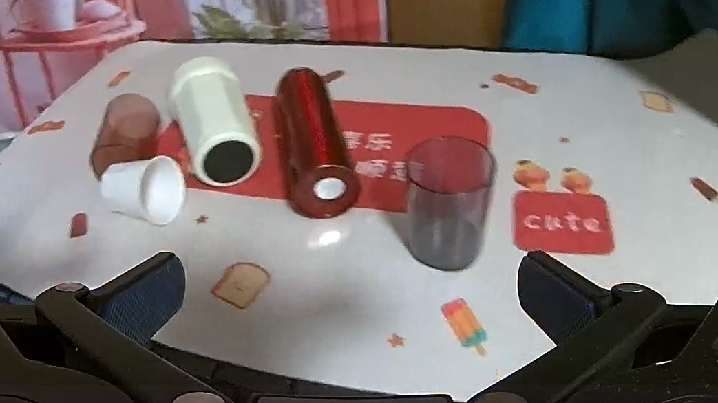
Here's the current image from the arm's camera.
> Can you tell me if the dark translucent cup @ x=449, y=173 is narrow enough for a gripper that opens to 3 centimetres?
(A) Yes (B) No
(B) No
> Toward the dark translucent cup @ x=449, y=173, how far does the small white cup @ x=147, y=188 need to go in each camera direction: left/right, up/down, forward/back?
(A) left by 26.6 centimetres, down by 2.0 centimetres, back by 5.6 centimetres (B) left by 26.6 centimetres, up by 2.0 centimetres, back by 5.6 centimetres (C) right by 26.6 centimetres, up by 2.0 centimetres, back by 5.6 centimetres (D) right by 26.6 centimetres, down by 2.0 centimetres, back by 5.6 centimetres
(C) right by 26.6 centimetres, up by 2.0 centimetres, back by 5.6 centimetres
